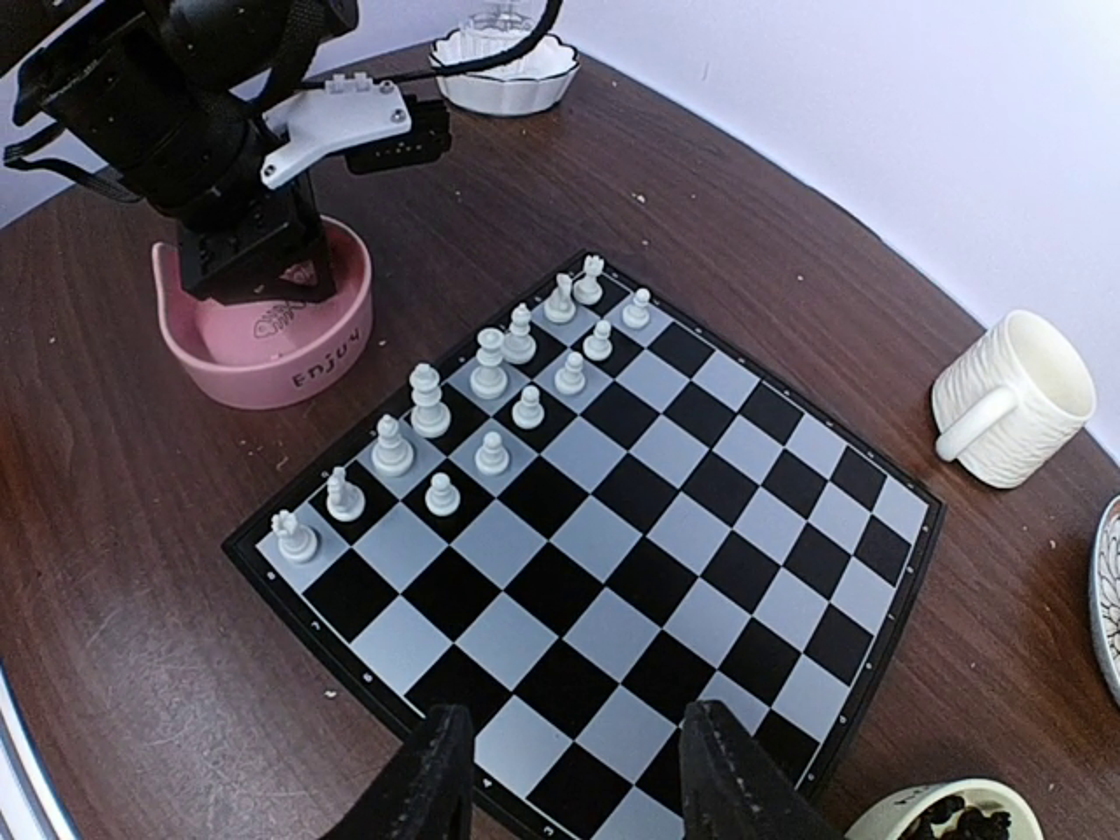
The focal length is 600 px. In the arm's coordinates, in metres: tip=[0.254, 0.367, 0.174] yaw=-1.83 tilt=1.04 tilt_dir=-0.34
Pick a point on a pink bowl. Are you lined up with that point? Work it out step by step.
Pink bowl: pixel (270, 368)
Where the gripper would land if lowered straight down: (529, 761)
Gap right in the image ≈ -0.135 m
Gap up in the image ≈ 0.166 m
Image right, in the arm's axes = (cos(yaw), sin(yaw)) = (cos(-1.83), sin(-1.83)) = (-0.256, -0.967)
Image up, in the arm's axes = (-sin(yaw), cos(yaw)) = (0.967, -0.256)
Move = gap right × image right + gap up × image up = -0.135 × (-0.256, -0.967) + 0.166 × (0.967, -0.256) = (0.195, 0.088) m
Goal = tip + move = (0.254, 0.367) + (0.195, 0.088) = (0.449, 0.455) m
Length of the move = √(0.195² + 0.088²) = 0.214 m
Lined up (within 0.02 m)? 0.214 ≥ 0.02, so no
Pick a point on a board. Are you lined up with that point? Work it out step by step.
Board: pixel (690, 538)
Where the gripper would land if lowered straight down: (529, 761)
Gap right in the image ≈ 0.074 m
Gap up in the image ≈ 0.102 m
Image right, in the arm's axes = (cos(yaw), sin(yaw)) = (cos(-1.83), sin(-1.83)) = (-0.256, -0.967)
Image up, in the arm's axes = (-sin(yaw), cos(yaw)) = (0.967, -0.256)
Move = gap right × image right + gap up × image up = 0.074 × (-0.256, -0.967) + 0.102 × (0.967, -0.256) = (0.080, -0.098) m
Goal = tip + move = (0.254, 0.367) + (0.080, -0.098) = (0.334, 0.269) m
Length of the move = √(0.080² + (-0.098)²) = 0.127 m
Lined up (within 0.02 m)? 0.127 ≥ 0.02, so no
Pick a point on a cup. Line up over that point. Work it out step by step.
Cup: pixel (1017, 394)
Where the gripper would land if lowered straight down: (529, 761)
Gap right in the image ≈ 0.285 m
Gap up in the image ≈ 0.168 m
Image right, in the arm's axes = (cos(yaw), sin(yaw)) = (cos(-1.83), sin(-1.83)) = (-0.256, -0.967)
Image up, in the arm's axes = (-sin(yaw), cos(yaw)) = (0.967, -0.256)
Move = gap right × image right + gap up × image up = 0.285 × (-0.256, -0.967) + 0.168 × (0.967, -0.256) = (0.089, -0.319) m
Goal = tip + move = (0.254, 0.367) + (0.089, -0.319) = (0.343, 0.048) m
Length of the move = √(0.089² + (-0.319)²) = 0.331 m
Lined up before the move (within 0.02 m)? 0.331 ≥ 0.02, so no
